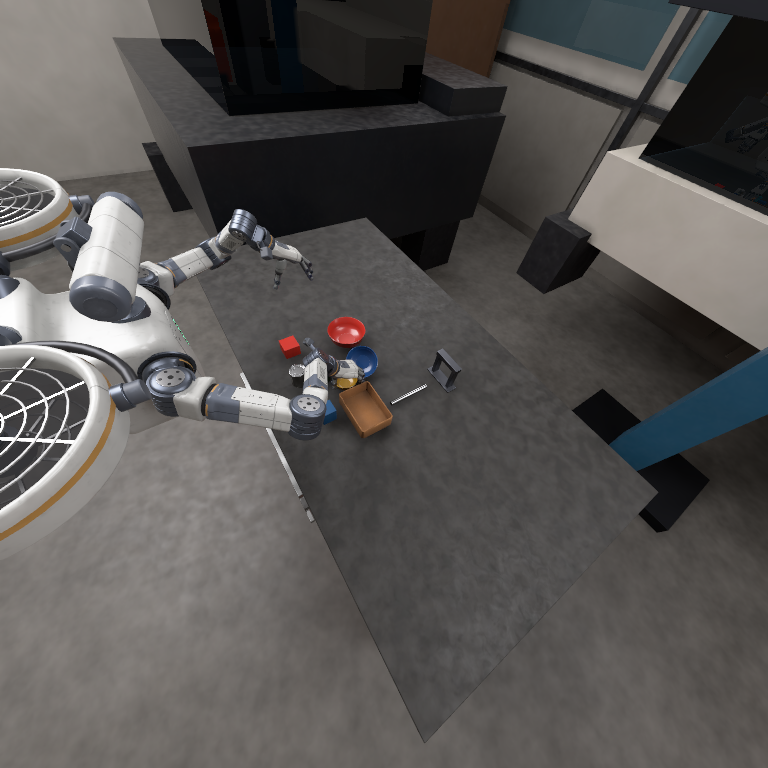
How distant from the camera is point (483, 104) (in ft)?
7.01

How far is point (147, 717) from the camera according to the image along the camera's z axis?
46.95 inches

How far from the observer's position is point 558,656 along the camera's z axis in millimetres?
1425

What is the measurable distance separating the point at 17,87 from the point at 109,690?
4.71 metres

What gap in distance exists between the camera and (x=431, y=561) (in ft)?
2.76

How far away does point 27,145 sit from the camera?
300.8 cm

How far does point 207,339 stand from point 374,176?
64.58 inches

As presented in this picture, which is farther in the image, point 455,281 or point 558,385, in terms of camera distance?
point 455,281

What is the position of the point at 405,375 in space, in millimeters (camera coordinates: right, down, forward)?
(84, -33, 1199)

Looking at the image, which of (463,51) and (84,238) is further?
(463,51)

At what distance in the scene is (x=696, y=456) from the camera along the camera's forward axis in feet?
6.96

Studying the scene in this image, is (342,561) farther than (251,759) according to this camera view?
No

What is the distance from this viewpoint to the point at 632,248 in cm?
167.4

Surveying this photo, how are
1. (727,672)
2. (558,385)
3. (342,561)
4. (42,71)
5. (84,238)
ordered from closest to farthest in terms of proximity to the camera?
1. (84,238)
2. (342,561)
3. (727,672)
4. (558,385)
5. (42,71)

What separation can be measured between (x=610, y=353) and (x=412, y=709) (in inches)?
113.18

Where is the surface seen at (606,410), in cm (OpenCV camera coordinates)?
(157.5, 18.8, 216.9)

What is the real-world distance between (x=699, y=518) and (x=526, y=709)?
5.049ft

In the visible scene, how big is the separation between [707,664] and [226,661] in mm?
2226

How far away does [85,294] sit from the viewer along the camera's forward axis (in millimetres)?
452

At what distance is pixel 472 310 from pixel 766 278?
1.69 meters

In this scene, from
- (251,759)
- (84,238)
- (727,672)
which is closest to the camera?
(84,238)

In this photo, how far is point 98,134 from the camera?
3205 millimetres

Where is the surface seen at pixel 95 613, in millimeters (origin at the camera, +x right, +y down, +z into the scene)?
(-1270, 1010, 1349)
